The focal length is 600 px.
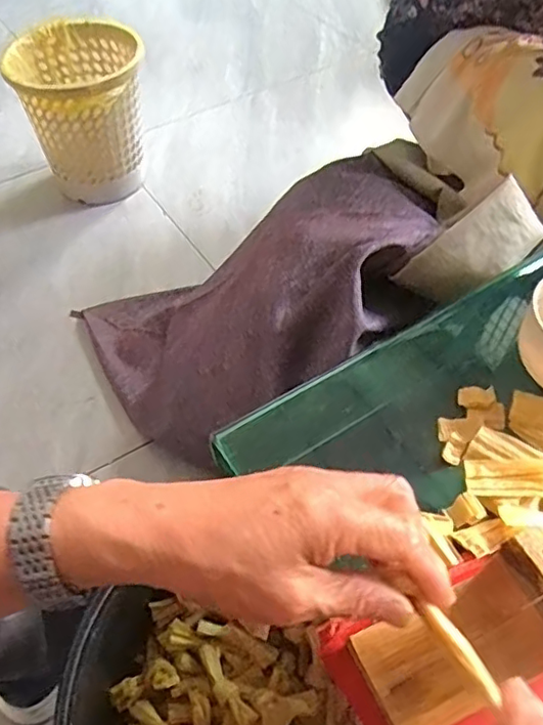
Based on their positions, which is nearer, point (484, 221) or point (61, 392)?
point (484, 221)

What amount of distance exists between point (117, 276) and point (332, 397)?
0.755 metres

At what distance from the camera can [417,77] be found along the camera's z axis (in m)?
0.895

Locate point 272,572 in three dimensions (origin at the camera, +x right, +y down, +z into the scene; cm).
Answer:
(0.0, 8.9, 25.4)

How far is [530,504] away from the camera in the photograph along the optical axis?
41.0 cm

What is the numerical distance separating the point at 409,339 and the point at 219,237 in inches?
31.36

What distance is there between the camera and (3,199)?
122.8 centimetres

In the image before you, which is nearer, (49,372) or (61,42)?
(49,372)

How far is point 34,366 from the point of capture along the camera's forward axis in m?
1.006

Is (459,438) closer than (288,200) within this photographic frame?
Yes

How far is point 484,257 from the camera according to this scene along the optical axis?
0.609 metres

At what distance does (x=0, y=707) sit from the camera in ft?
2.235

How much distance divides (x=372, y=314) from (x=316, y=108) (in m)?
1.180

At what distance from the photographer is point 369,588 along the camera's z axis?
28.2 cm

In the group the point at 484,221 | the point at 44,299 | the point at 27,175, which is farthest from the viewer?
the point at 27,175

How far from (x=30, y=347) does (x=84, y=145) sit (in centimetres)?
43.0

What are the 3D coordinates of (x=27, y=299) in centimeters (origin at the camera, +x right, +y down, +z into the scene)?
(-45.3, -11.6, 109.6)

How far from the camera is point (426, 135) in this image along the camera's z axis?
86.2 centimetres

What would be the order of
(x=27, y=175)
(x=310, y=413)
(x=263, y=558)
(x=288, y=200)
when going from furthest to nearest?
(x=27, y=175), (x=288, y=200), (x=310, y=413), (x=263, y=558)

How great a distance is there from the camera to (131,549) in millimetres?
253

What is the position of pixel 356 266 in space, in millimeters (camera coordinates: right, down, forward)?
(83, -94, 606)

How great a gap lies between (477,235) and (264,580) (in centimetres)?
46.3

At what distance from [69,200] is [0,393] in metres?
0.471
